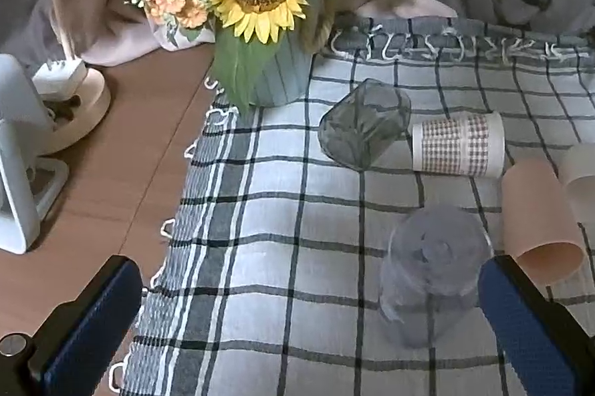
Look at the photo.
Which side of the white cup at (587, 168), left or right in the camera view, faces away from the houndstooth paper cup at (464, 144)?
right
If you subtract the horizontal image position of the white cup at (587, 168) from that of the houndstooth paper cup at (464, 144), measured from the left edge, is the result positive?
no
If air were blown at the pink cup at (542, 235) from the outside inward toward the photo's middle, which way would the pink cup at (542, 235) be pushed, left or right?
left
